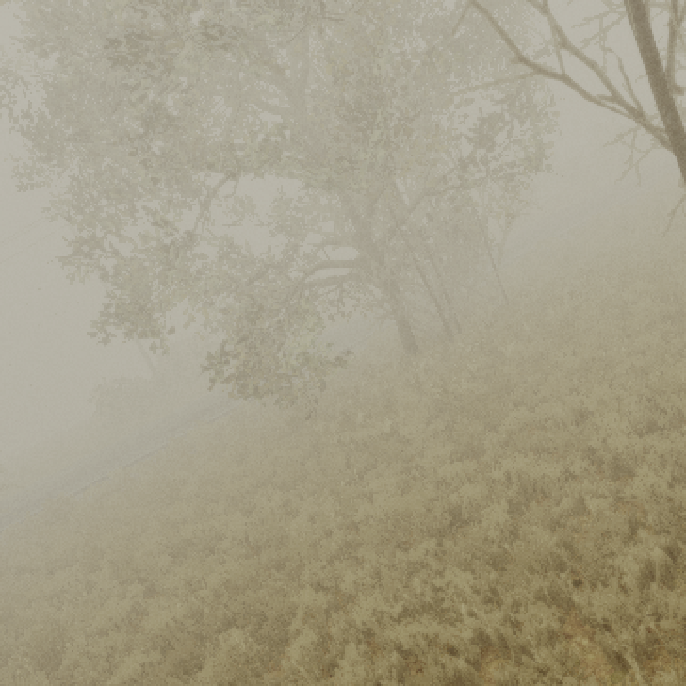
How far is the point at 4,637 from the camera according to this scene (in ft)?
34.9

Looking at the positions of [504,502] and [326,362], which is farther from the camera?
[326,362]

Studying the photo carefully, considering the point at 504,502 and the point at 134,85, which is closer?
the point at 504,502

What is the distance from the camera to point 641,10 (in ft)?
16.2

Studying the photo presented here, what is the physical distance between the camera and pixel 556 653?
4.60 metres

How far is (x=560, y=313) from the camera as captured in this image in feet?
44.4

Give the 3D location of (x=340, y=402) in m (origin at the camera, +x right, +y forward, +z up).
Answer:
(-0.04, 15.31, -1.56)

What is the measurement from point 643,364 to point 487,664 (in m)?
5.86

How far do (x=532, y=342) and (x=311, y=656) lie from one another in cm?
872

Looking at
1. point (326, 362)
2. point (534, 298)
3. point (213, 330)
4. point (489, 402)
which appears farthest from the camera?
point (213, 330)

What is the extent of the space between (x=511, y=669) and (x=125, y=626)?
20.3ft

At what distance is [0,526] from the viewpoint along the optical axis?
70.4 ft

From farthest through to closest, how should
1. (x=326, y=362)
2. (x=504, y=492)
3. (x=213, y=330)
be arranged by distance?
(x=213, y=330)
(x=326, y=362)
(x=504, y=492)

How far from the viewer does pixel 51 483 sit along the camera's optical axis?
24.7 m

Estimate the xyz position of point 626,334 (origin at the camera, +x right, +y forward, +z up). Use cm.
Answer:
(546, 1133, 13)

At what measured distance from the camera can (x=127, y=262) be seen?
1413 centimetres

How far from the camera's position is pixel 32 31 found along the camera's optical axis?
1443 cm

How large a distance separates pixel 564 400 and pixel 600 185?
3278cm

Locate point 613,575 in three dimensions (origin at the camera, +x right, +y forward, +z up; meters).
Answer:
(2.63, 5.55, -2.27)

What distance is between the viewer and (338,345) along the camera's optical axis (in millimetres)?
24531

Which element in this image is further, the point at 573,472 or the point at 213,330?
the point at 213,330

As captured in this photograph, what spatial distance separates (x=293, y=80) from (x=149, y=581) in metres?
11.2
